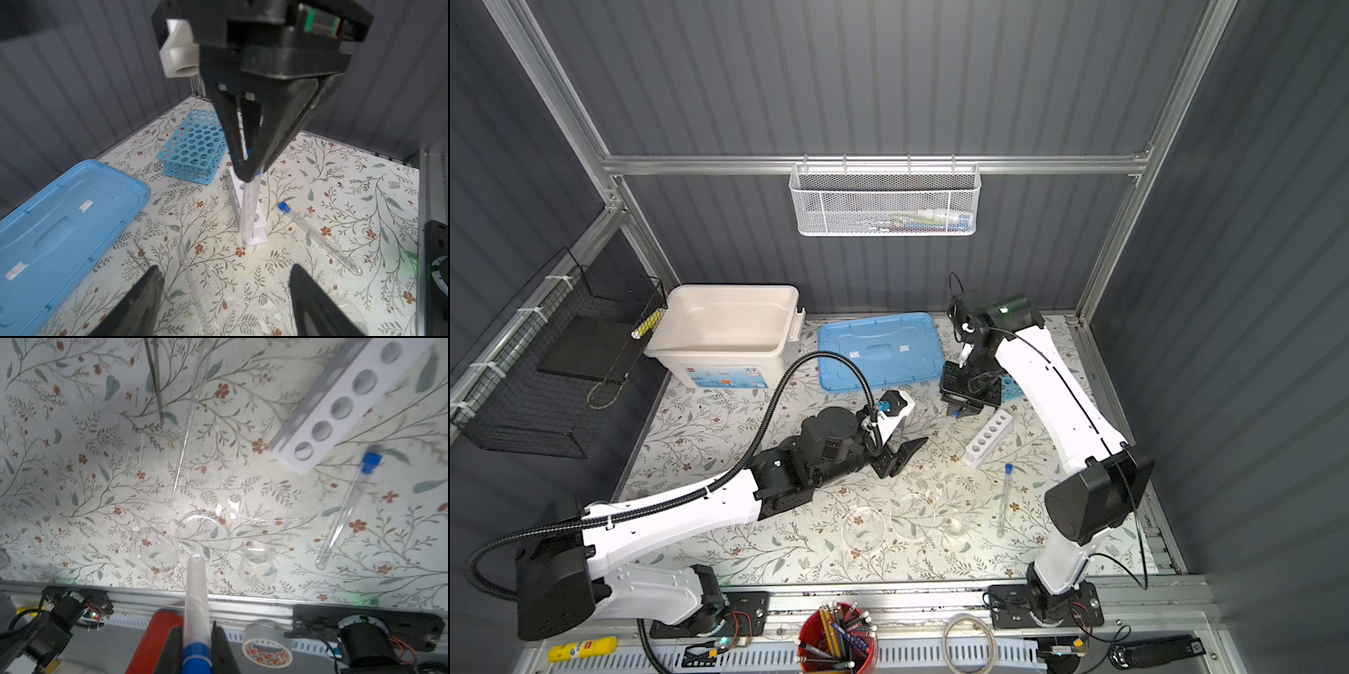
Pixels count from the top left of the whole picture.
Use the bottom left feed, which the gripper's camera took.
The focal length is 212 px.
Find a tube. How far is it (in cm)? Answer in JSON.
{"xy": [196, 588], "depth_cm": 11.9}
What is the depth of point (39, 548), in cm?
49.8
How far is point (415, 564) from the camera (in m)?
0.280
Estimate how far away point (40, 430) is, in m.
0.345
